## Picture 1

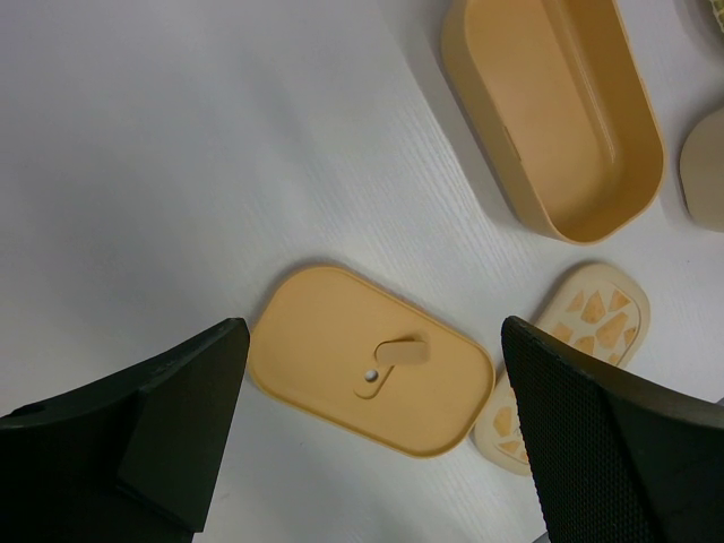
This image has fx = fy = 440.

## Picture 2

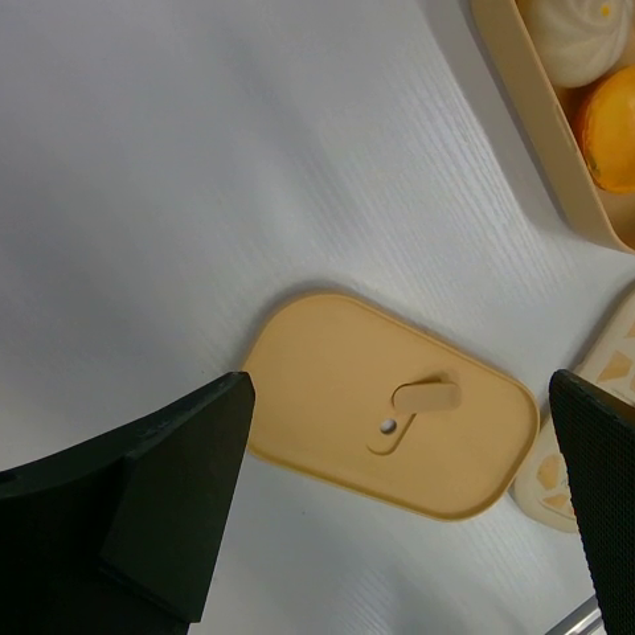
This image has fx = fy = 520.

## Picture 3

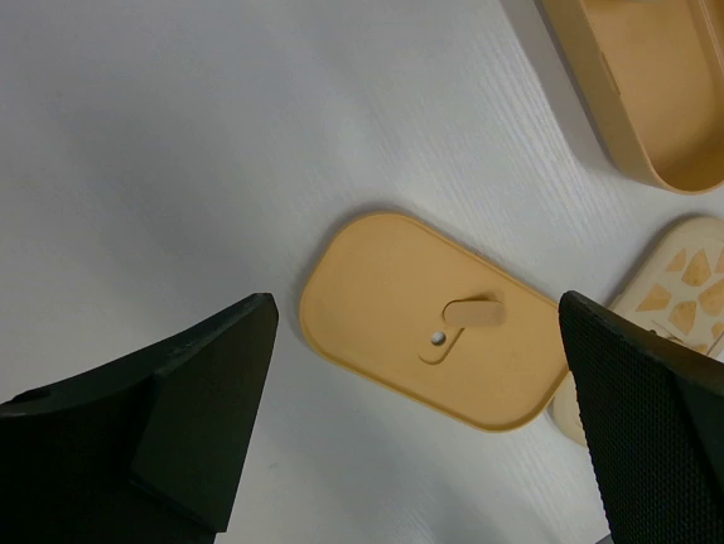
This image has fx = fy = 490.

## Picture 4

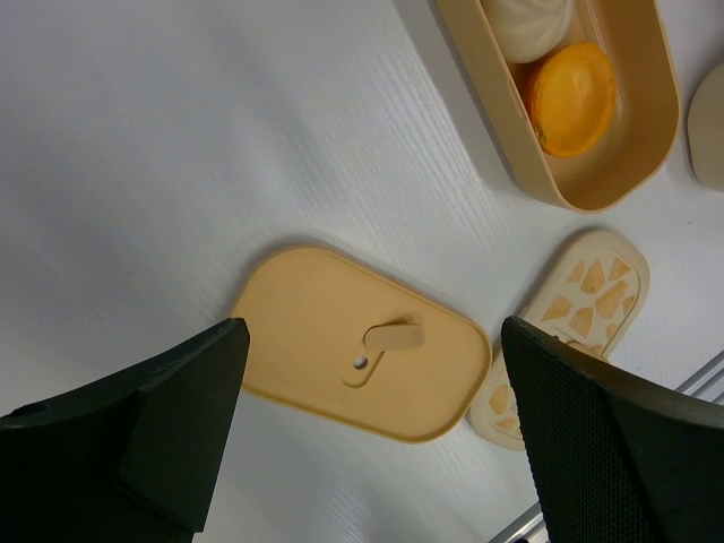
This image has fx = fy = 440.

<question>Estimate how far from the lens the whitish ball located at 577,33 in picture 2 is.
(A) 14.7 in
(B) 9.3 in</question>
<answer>B</answer>
